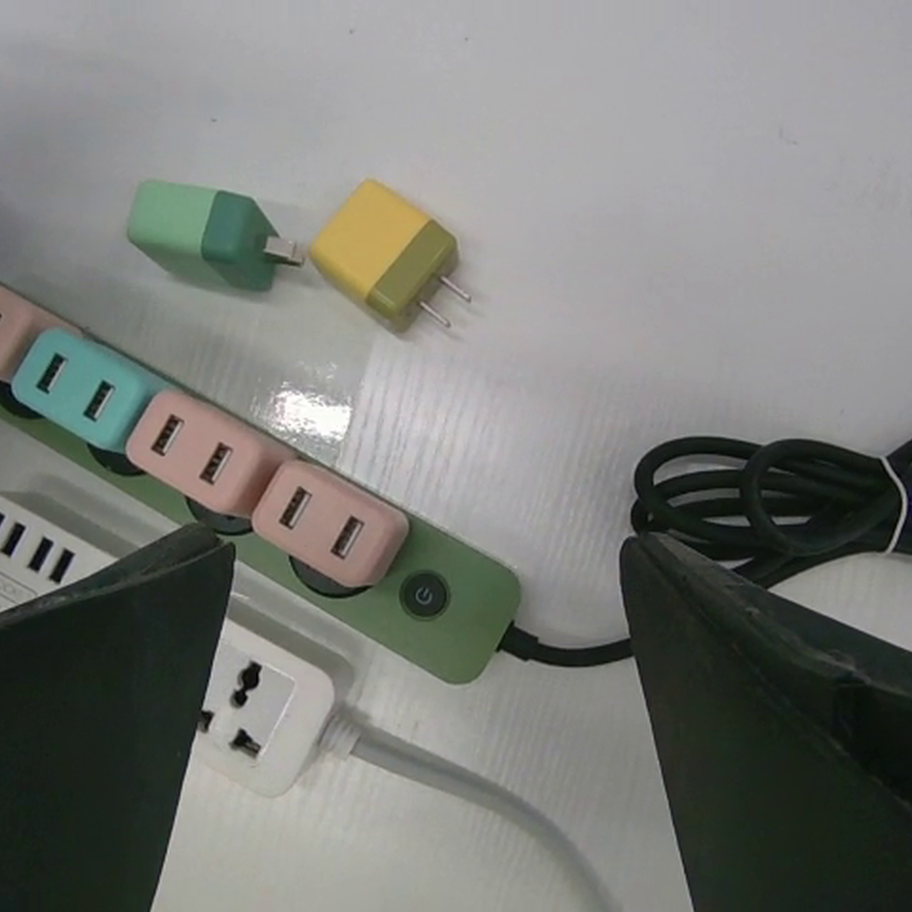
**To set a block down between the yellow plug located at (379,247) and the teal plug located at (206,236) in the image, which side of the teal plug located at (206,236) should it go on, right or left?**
right

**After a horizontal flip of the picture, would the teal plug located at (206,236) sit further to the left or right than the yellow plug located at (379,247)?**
right

